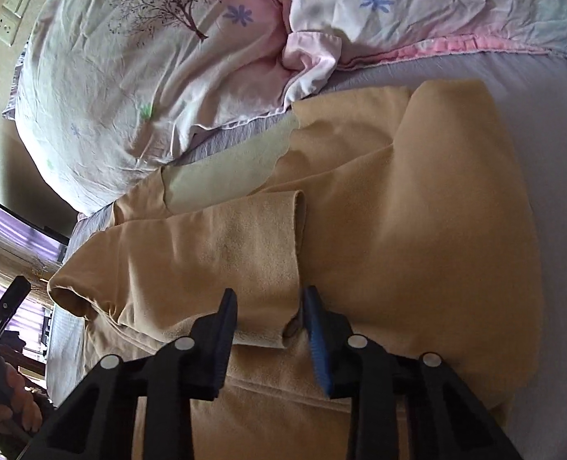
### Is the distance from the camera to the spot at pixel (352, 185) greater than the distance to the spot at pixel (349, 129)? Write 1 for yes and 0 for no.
0

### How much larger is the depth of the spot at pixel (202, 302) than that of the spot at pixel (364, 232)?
1.0 inches.

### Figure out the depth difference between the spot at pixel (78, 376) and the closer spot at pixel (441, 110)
5.2 inches.

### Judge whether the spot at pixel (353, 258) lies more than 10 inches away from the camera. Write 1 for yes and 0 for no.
0

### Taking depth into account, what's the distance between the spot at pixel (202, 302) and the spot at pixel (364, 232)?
4.2 inches.

